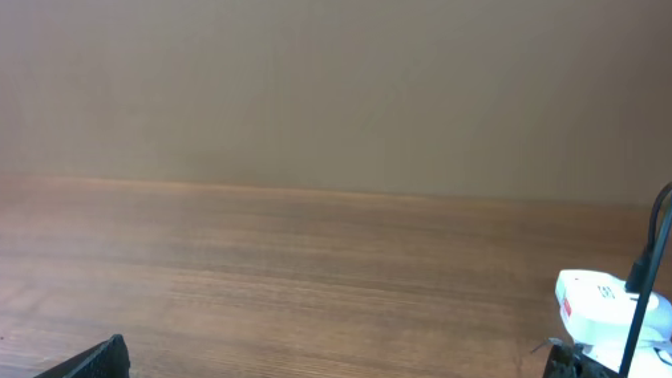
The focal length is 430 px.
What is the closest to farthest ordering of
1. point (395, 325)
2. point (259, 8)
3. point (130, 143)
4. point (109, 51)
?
point (395, 325)
point (259, 8)
point (109, 51)
point (130, 143)

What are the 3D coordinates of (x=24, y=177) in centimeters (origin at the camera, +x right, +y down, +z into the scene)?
(-54.1, -2.1, 74.5)

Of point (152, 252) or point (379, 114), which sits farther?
point (379, 114)

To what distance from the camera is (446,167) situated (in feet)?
2.02

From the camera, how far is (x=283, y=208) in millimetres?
601

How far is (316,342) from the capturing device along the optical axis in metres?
0.36

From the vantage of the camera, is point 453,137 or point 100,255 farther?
point 453,137

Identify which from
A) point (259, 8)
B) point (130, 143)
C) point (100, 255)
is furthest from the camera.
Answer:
point (130, 143)

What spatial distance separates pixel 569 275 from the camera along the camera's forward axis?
15.48 inches

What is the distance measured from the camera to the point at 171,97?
650 millimetres

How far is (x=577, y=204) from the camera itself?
1.951 ft

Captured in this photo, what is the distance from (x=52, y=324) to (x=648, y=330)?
49.4 cm

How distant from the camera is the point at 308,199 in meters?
0.63

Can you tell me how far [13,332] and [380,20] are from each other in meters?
0.52

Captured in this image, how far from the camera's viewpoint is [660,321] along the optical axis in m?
0.30

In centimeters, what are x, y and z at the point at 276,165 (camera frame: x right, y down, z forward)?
(-9.0, -3.6, 66.3)

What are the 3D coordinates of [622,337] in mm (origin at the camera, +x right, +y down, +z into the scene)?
(208, 108, 305)

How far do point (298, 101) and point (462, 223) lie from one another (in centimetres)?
28.2

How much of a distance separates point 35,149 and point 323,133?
506 mm

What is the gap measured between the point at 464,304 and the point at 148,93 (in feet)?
1.77

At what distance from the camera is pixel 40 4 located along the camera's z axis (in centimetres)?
62.9

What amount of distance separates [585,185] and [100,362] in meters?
0.64

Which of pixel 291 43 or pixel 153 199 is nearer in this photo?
pixel 291 43
